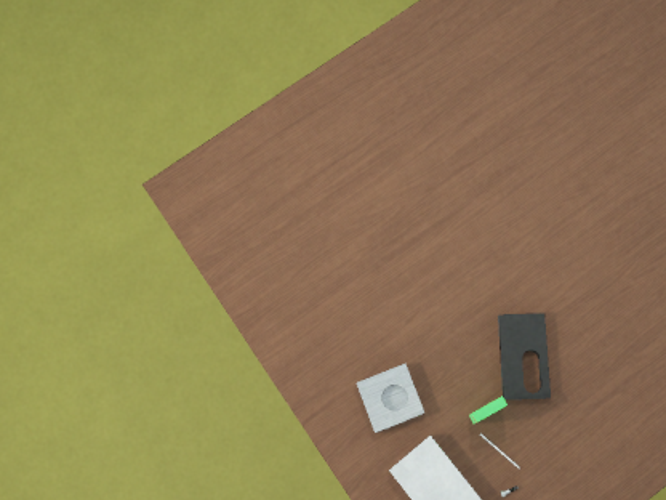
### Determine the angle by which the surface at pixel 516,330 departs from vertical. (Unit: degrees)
90 deg

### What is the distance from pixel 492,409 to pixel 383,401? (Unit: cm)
18 cm

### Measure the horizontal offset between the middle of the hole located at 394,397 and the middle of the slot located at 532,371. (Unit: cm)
21 cm

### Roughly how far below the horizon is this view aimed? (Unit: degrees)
75 deg

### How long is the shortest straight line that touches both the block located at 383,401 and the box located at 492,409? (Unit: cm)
7 cm

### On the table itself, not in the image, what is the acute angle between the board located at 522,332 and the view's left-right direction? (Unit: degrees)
90 deg

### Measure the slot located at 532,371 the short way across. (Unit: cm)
3 cm

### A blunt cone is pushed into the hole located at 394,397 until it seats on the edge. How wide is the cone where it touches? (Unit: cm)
4 cm

